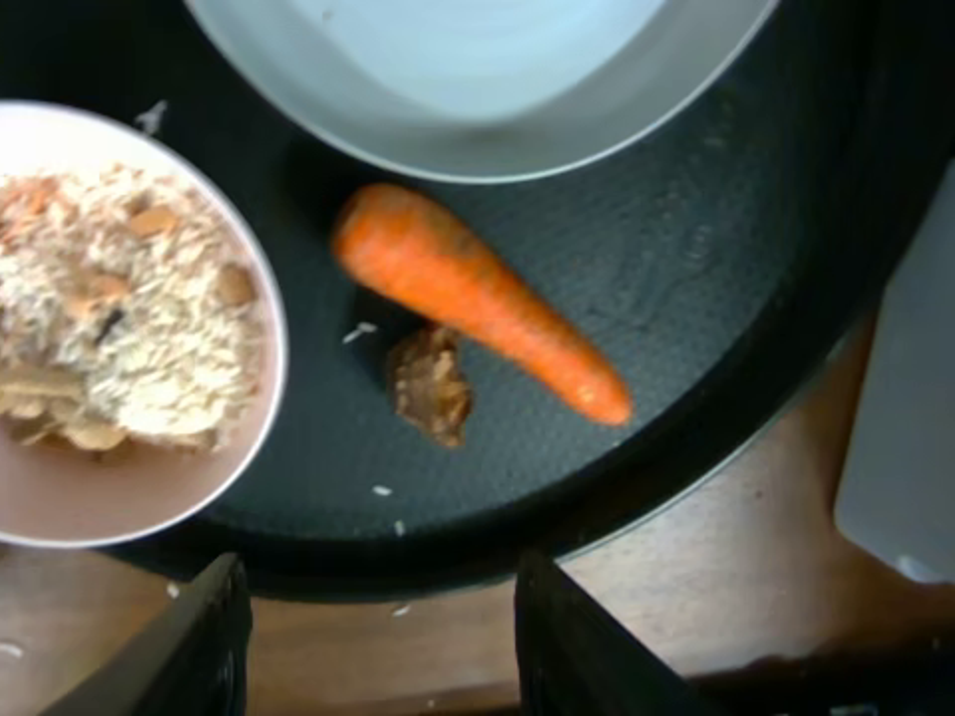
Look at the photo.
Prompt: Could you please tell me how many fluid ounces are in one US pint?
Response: 16 fluid ounces

Prompt: Give the distance from the end effector fingertips to the small brown scrap at pixel (428,384). Answer in centimetres. Leave out the unit.
Response: 12.4

Prompt: What distance along the pointing axis separates the jaws from the orange carrot at pixel (476,299) in centimetres? Leave out the unit.
Response: 11.4

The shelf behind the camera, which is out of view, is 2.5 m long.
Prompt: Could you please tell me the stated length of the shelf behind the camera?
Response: The shelf is stated to be 2.5 m long.

Prompt: alignment move for the orange carrot at pixel (476,299) in centimetres? Leave out the unit. Count left and down as positive.
Response: -2.8, -0.2

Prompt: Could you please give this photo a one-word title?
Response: Mealtime

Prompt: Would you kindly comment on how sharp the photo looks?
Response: The photo is rather soft and slightly blurry.

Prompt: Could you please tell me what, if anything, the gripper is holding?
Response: The gripper doesn't appear to be holding anything.

